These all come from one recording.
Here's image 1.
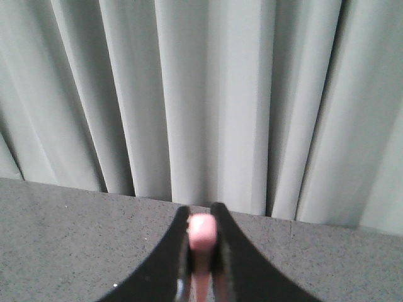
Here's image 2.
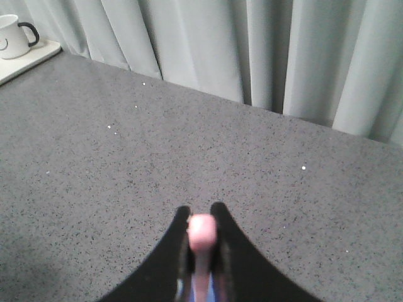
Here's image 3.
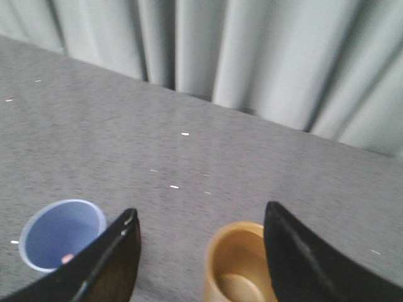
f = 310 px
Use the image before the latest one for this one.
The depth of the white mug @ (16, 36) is 793 mm.
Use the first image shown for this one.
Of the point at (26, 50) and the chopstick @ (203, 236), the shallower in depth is the chopstick @ (203, 236).
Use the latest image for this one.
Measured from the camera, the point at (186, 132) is 559 mm away.
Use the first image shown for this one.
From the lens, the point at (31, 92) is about 574 mm away.
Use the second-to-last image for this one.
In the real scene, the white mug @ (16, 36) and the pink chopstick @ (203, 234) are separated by 895 mm, point to point.
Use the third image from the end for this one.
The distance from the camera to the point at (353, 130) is 475 mm.
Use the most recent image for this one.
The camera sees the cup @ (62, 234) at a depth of 362 mm.
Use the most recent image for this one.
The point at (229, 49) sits 525 mm from the camera.
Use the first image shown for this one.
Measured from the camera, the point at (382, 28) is 399 mm away.
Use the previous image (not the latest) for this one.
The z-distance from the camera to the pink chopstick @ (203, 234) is 89 mm.
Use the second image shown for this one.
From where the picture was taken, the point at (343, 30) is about 442 mm away.
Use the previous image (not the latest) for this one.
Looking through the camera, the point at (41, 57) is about 795 mm away.
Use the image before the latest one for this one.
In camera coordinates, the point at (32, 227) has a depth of 435 mm.
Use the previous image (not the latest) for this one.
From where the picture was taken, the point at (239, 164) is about 474 mm away.
